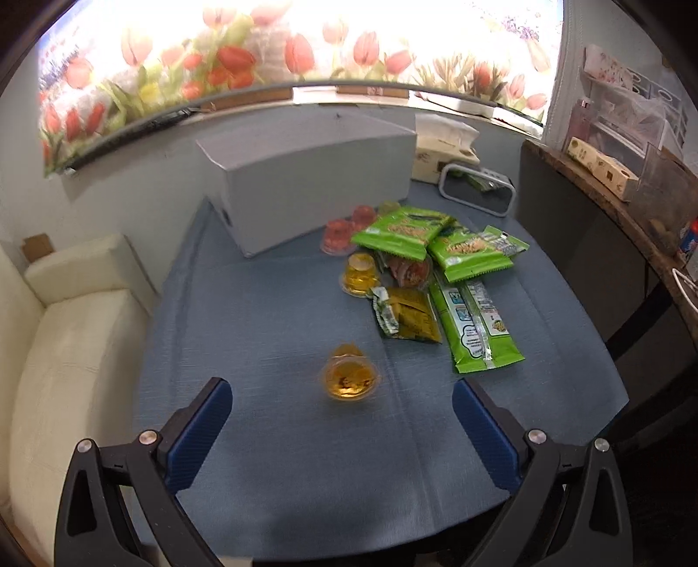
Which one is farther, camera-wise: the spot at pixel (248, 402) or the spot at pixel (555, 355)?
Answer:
The spot at pixel (555, 355)
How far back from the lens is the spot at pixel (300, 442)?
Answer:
184 millimeters
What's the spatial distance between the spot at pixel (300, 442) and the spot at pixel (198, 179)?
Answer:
651 millimeters
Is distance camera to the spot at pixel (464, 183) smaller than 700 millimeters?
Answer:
Yes
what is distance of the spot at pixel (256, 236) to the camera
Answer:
300 millimeters
